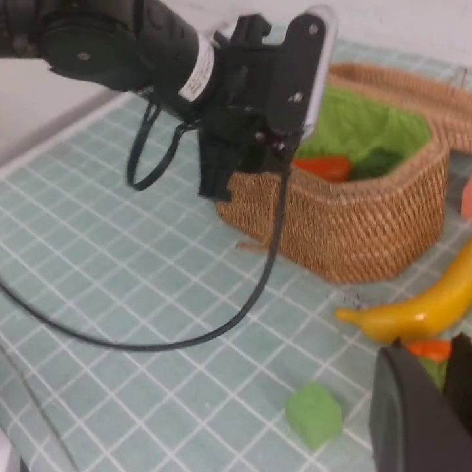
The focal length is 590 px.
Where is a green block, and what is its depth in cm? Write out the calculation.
Location: (313, 408)
Endpoints: (295, 393), (334, 437)
Size in pixels = sqrt((334 - 295)^2 + (437 - 393)^2) = 59 px
Actual size: about 4.9 cm
Distance = focal length * actual size / size in pixels = 590 * 4.9 / 59 = 49.0 cm
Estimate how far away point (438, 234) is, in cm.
64.3
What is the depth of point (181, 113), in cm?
41.3
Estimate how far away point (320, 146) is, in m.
0.736
